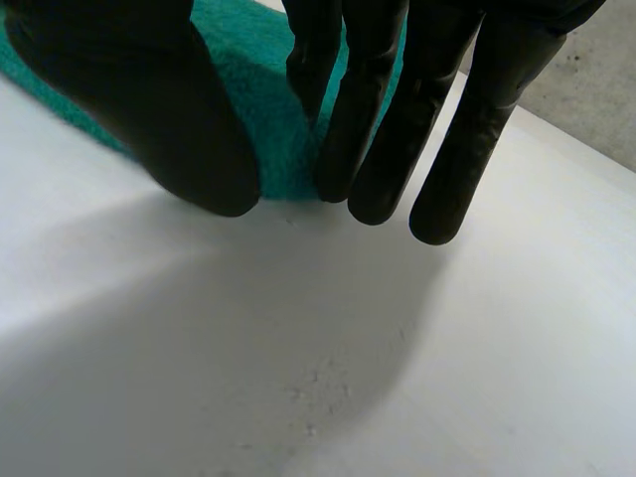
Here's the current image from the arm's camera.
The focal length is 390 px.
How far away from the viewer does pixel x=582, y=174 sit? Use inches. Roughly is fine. Pixel x=582, y=174 sits about 16 inches away.
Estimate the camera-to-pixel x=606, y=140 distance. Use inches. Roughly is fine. Maybe 19 inches.
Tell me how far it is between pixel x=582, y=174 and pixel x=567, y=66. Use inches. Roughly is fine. ~7 inches
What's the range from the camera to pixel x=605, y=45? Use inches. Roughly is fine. The camera is 18 inches from pixel x=605, y=45.
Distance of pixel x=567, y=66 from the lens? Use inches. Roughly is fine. Roughly 19 inches from the viewpoint.
